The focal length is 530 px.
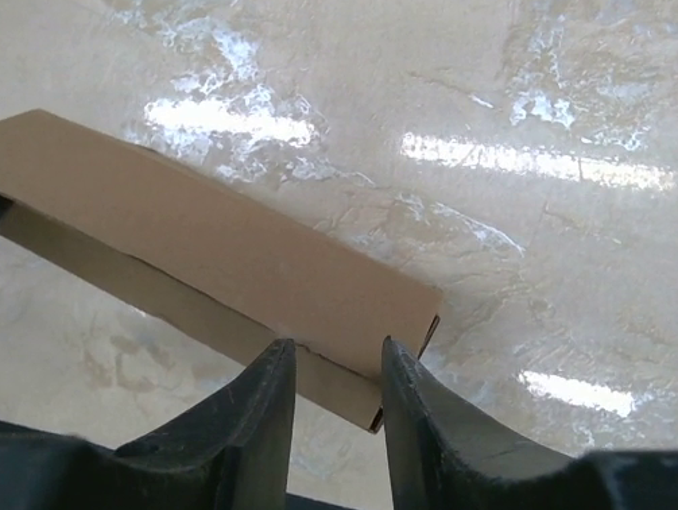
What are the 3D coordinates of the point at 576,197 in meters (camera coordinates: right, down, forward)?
(0.116, -0.028, 0.260)

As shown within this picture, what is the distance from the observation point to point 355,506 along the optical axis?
0.949ft

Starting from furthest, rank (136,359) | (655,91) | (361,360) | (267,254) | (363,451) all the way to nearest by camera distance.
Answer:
(136,359) → (363,451) → (655,91) → (267,254) → (361,360)

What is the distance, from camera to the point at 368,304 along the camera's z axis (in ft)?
0.600

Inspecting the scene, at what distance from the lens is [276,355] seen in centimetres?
12.7

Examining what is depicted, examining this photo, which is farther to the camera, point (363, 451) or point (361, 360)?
point (363, 451)

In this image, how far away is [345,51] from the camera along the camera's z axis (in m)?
0.279

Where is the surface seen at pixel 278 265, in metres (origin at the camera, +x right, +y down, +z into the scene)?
(-0.021, 0.004, 0.187)

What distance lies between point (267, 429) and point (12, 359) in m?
0.308

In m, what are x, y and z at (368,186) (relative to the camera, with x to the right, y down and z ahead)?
(0.015, -0.035, 0.280)

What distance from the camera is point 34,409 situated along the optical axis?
0.328 meters

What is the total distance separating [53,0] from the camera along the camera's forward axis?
31.1 cm

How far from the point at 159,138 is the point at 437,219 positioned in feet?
0.528

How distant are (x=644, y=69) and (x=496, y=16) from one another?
7.4 centimetres

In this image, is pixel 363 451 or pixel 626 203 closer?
pixel 626 203

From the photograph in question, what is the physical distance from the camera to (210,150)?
0.972ft

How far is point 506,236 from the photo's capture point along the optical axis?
0.876ft

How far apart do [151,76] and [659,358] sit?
305mm

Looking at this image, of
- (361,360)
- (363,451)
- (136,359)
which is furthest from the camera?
(136,359)

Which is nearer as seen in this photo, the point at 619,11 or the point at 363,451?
the point at 619,11

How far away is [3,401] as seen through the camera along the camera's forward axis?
33.3 cm

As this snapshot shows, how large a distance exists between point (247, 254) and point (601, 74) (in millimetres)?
191
